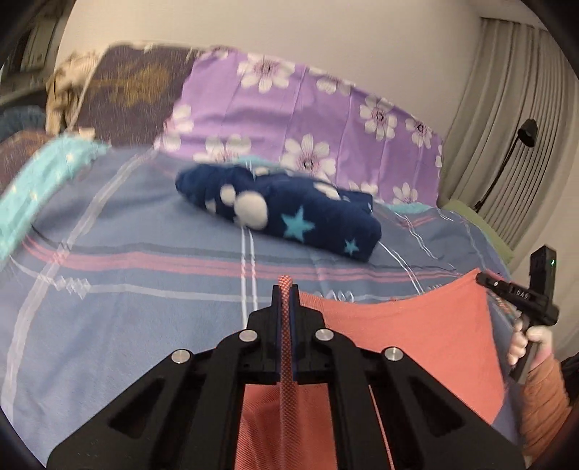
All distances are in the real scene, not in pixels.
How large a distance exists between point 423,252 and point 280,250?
560 millimetres

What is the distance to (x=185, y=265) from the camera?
0.264 m

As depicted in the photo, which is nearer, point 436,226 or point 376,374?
point 376,374

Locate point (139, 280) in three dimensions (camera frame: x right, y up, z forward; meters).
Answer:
(-0.178, -0.054, 0.224)

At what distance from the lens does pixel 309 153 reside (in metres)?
0.882

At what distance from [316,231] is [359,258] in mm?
91

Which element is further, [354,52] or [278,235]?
[354,52]

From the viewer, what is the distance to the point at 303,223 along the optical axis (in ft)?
1.174

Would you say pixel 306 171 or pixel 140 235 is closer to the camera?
pixel 140 235

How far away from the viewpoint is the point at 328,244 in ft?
1.192

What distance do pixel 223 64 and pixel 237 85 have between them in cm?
13.9

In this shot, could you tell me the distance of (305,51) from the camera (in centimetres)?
80.7

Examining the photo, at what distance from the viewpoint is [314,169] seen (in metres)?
0.891

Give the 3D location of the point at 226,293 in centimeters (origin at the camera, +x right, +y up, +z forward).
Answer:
(-7.1, -6.8, 25.2)

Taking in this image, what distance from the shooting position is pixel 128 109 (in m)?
0.622

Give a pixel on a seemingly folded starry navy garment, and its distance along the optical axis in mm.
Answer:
(290, 213), 356 mm

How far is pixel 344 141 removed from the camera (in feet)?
3.010

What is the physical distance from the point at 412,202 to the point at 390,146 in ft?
1.030
